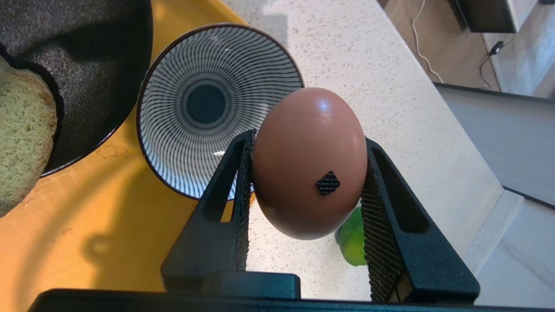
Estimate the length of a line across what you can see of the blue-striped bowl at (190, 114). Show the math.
True size ≈ 10.5 cm
Edges: (147, 161), (265, 34)
Size in the image = √((265 − 147)² + (161 − 34)²) = 173 px
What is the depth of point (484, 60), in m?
1.829
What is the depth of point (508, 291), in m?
0.620
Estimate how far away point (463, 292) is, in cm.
6.3
